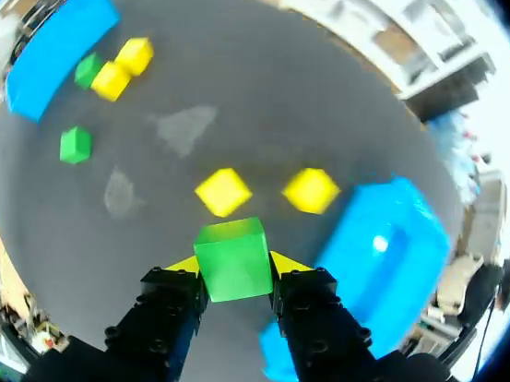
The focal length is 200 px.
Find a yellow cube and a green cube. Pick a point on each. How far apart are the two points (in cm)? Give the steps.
Yellow cube: at (224, 192), depth ≈ 16.0 cm
Green cube: at (231, 249), depth ≈ 8.8 cm
Difference in the image plane ≈ 2.6 cm
Depth difference = 16.0 - 8.8 = 7.2 cm
Straight-line distance = √(difference in the image plane² + depth difference²) = √(2.6² + 7.2²) = 7.7 cm
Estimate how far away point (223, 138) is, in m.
0.19
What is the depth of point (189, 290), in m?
0.07
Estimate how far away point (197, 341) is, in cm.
17.6
